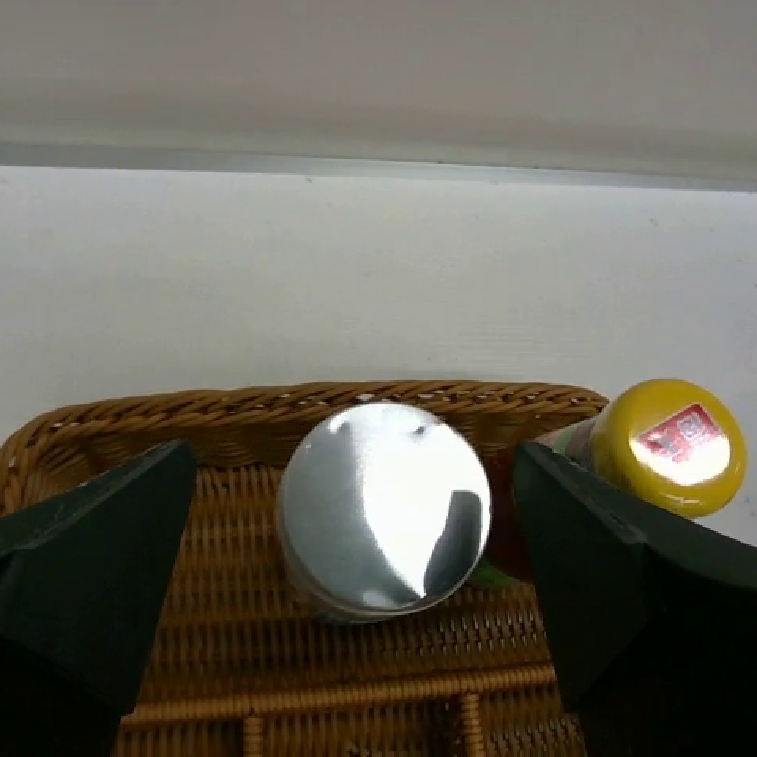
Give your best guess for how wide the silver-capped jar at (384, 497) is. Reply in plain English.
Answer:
Around 5.9cm across.
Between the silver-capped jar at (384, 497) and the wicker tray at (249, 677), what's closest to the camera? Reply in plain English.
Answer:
The silver-capped jar, I think.
